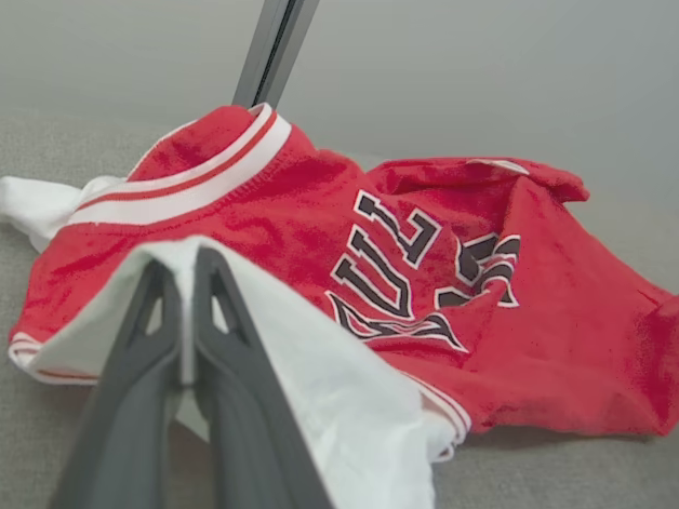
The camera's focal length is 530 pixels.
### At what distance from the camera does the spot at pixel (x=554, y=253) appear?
37.0 cm.

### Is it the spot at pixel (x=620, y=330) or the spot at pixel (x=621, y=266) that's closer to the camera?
The spot at pixel (x=620, y=330).

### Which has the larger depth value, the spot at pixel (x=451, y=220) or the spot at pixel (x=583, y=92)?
The spot at pixel (x=583, y=92).

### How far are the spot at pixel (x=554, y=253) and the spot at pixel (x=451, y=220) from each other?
7.0 cm.

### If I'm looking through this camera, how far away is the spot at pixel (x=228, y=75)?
66.3 cm.

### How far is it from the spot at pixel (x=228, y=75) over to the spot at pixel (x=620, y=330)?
50.9 cm.

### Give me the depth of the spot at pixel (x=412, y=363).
24.2 cm.

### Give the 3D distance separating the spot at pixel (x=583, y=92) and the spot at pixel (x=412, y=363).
77.0 cm.

